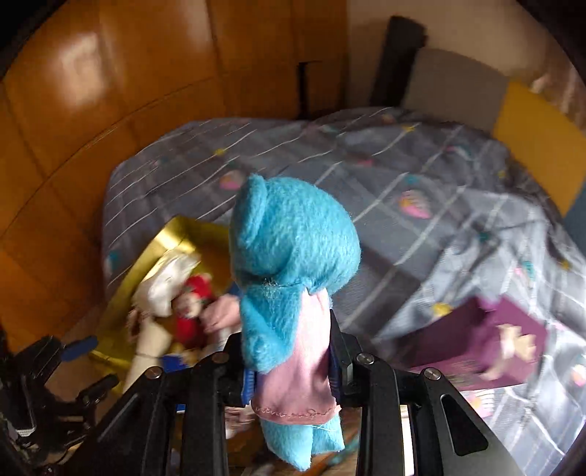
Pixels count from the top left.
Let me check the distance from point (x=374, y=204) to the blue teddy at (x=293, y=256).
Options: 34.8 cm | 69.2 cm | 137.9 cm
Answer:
34.8 cm
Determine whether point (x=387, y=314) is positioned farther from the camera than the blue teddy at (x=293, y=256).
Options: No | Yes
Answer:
Yes
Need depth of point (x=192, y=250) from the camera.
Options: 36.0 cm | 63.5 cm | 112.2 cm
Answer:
36.0 cm
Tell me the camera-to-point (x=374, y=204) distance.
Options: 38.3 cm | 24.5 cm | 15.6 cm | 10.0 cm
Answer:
38.3 cm
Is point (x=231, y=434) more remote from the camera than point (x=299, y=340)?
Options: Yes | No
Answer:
Yes
